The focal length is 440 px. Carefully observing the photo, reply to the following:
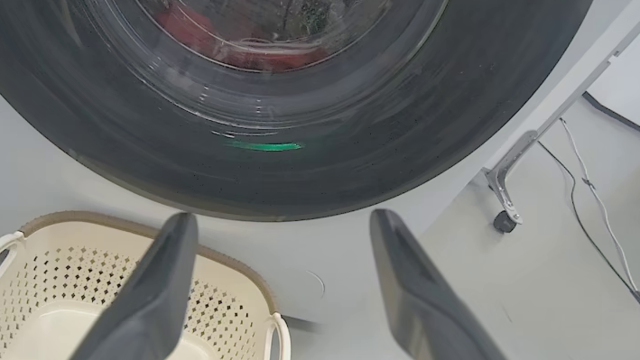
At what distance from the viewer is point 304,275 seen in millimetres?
541

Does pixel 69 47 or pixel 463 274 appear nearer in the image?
pixel 69 47

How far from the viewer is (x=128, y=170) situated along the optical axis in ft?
1.20

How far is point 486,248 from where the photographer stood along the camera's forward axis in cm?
107.2

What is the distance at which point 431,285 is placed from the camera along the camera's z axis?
8.1 cm

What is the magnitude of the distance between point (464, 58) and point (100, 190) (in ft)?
1.16

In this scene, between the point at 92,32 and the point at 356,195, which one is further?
the point at 356,195

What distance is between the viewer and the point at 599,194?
175.1 centimetres

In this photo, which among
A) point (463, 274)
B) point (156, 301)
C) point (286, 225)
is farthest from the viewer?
point (463, 274)

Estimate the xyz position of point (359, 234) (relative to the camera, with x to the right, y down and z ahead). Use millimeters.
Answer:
(44, 62, 501)

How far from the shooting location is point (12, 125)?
0.37 metres

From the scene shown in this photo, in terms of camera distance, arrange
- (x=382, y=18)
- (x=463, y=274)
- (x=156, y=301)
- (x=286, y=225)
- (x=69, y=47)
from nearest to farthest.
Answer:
(x=156, y=301), (x=69, y=47), (x=382, y=18), (x=286, y=225), (x=463, y=274)

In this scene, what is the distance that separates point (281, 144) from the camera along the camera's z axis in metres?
0.38

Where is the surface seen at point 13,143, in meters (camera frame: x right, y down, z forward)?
(-0.281, -0.033, 0.378)

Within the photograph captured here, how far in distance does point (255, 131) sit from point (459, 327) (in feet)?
1.08

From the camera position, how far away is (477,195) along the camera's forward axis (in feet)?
4.13

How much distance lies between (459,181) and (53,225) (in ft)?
1.33

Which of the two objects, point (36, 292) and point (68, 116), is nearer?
point (68, 116)

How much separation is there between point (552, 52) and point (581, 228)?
1312 mm

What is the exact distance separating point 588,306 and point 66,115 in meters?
1.21

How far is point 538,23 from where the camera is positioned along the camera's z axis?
32.4 centimetres

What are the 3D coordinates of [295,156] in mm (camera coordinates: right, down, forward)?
(-21, -19, 385)

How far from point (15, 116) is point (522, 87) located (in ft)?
1.37
